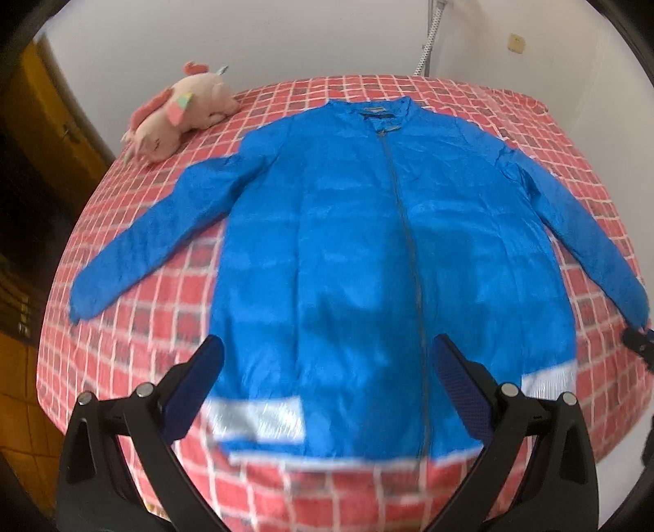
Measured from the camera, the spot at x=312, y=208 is 12 inches away.
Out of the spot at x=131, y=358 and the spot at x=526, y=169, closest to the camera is the spot at x=131, y=358.
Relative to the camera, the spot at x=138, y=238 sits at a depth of 13 inches.
